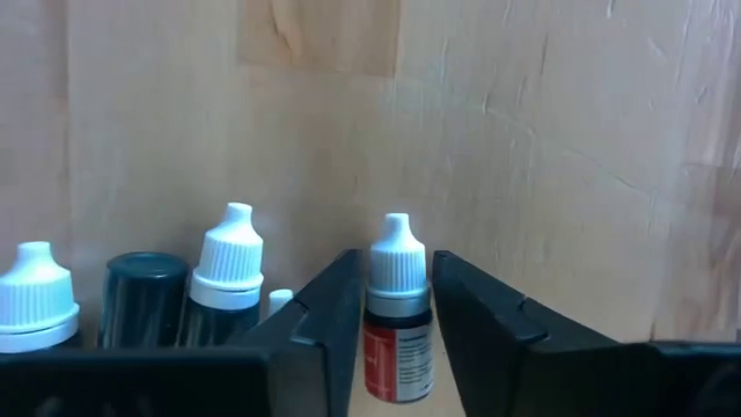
With respect to the fingers, the dark bottle at (222, 305) is located on the left.
Measured at the fingertips, my distance to the white cap at (227, 276) is 4.8 centimetres.
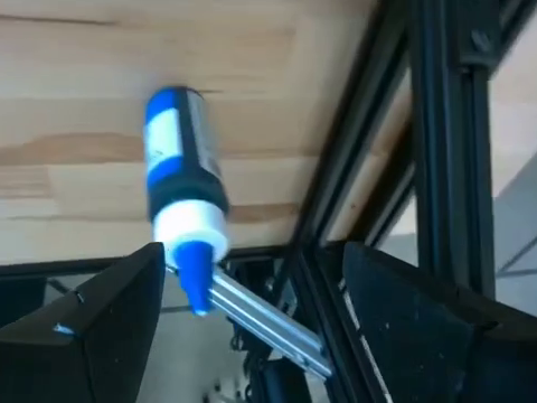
With respect to the fingers, the blue-labelled bottle is located on the left.
